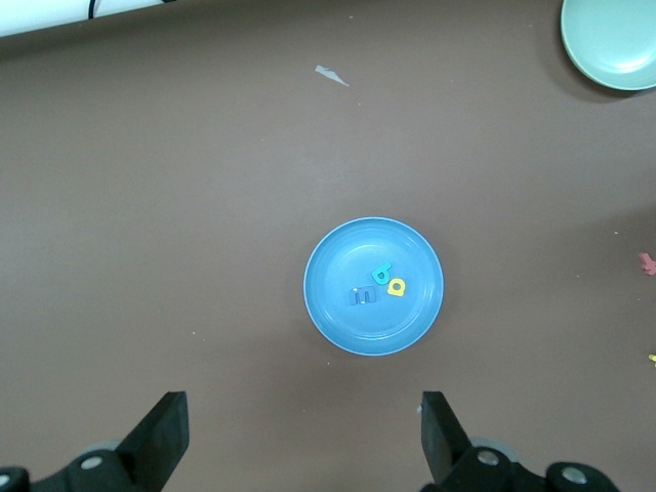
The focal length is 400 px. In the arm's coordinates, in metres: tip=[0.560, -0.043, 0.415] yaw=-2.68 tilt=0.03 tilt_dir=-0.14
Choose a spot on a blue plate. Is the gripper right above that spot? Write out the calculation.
Blue plate: at (374, 281)
Going straight down, the gripper lands at: (332, 273)
Gap right in the picture ≈ 0.062 m
Gap up in the picture ≈ -0.013 m
Picture right, in the arm's axes = (cos(yaw), sin(yaw)) = (cos(-2.68), sin(-2.68)) = (-0.895, -0.445)
Picture up, in the arm's axes = (-sin(yaw), cos(yaw)) = (0.445, -0.895)
Move = gap right × picture right + gap up × picture up = 0.062 × (-0.895, -0.445) + (-0.013) × (0.445, -0.895) = (-0.061, -0.016) m
Goal = tip + move = (0.560, -0.043) + (-0.061, -0.016) = (0.499, -0.059) m
Distance to move = √((-0.061)² + (-0.016)²) = 0.063 m
Lined up (within 0.02 m)? 0.063 ≥ 0.02, so no
